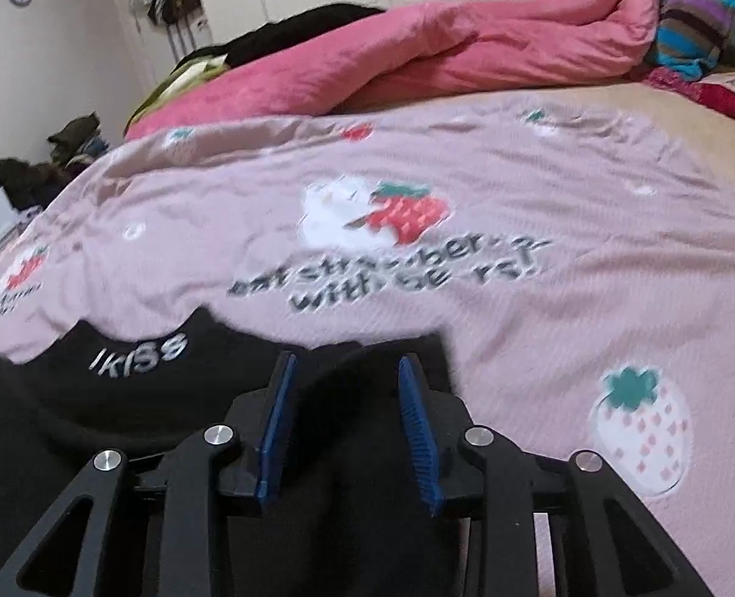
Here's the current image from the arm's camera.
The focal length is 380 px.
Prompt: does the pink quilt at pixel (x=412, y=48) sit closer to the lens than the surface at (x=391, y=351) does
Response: No

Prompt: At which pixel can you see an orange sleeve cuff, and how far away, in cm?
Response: I can't spot any orange sleeve cuff.

